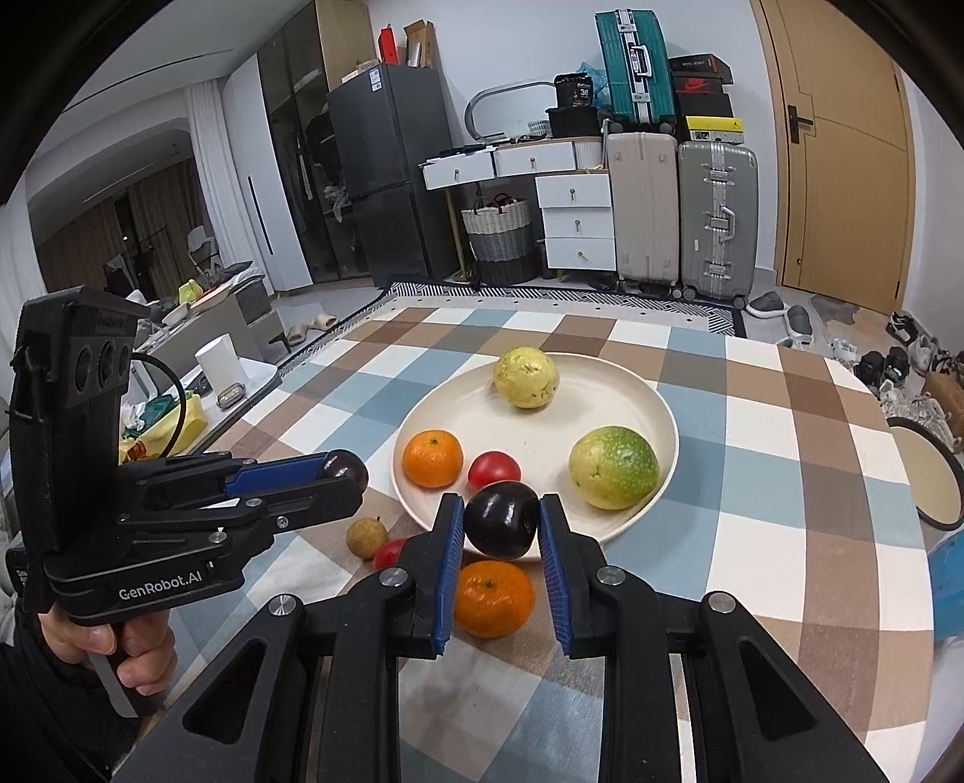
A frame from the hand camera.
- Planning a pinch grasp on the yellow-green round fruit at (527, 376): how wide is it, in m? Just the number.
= 0.053
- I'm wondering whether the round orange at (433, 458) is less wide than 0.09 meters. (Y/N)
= Y
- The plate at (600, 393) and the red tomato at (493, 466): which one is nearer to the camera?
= red tomato
